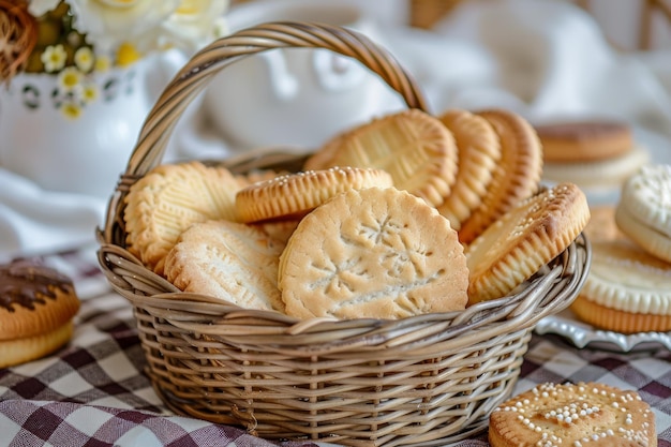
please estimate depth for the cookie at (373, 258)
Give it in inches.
16.8 in
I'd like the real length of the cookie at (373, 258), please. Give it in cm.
6.5 cm
